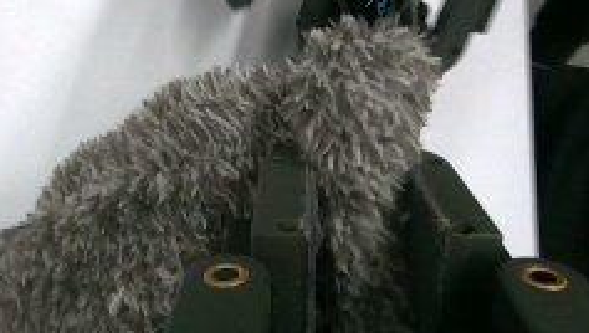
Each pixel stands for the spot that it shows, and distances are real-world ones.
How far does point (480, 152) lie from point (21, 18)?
17.7cm

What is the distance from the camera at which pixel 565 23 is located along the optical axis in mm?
488

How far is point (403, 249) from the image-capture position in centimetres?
8.5

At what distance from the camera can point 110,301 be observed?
97mm

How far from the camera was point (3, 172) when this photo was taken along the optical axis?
0.170m

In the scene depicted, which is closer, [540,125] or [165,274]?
[165,274]

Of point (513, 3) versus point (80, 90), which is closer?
point (80, 90)

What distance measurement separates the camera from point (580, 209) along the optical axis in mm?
301

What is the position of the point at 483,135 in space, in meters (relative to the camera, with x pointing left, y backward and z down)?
(-0.076, -0.215, -0.013)

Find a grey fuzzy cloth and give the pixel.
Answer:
[187, 180]

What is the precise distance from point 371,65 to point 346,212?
0.084 feet

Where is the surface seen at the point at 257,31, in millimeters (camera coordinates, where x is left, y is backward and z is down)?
(14, -207, -52)

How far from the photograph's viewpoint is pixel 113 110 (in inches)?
7.24

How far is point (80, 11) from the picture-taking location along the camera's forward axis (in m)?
0.194

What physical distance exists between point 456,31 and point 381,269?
0.330ft

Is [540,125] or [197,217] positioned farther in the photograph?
[540,125]

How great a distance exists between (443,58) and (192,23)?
9.5cm

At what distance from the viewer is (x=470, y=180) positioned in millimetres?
207
